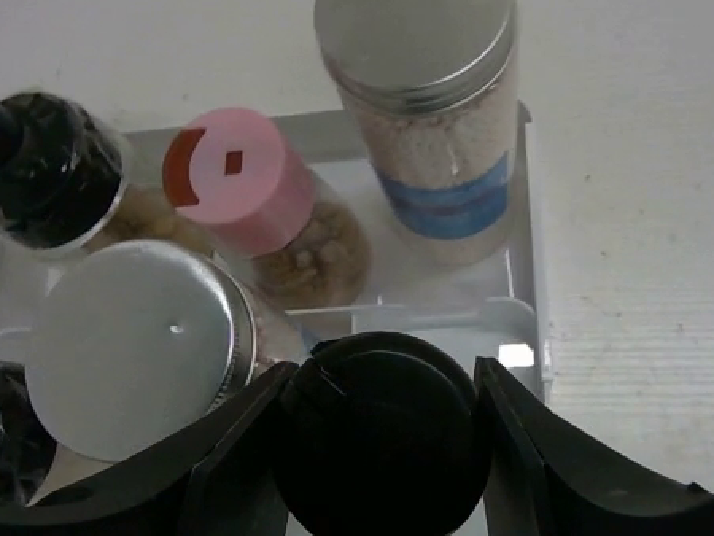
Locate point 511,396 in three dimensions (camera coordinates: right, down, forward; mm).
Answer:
(28, 23, 111)

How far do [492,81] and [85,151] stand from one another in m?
0.16

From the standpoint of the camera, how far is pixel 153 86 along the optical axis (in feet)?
1.28

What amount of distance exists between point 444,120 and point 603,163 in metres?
0.16

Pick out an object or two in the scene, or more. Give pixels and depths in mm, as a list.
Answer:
- pink-capped bottle [239,185]: 222 mm
- silver-capped bottle [137,344]: 159 mm
- black bottle cap [376,487]: 111 mm

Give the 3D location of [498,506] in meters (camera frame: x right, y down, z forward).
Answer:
(0.025, 0.043, 0.109)

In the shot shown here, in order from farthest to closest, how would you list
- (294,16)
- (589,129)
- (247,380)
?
(294,16) > (589,129) > (247,380)

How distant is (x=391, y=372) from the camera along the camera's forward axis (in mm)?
116

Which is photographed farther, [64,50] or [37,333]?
[64,50]

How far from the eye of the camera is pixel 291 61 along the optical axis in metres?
0.37

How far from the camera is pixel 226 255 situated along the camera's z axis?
0.25m

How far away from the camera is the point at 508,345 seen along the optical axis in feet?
0.93

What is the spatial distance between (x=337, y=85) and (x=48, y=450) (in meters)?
0.16

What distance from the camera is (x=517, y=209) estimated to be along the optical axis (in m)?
0.30

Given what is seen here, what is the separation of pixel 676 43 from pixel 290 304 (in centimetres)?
24.3

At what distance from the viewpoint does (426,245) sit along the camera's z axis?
0.930ft

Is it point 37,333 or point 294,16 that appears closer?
point 37,333

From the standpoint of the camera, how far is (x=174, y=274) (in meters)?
0.16
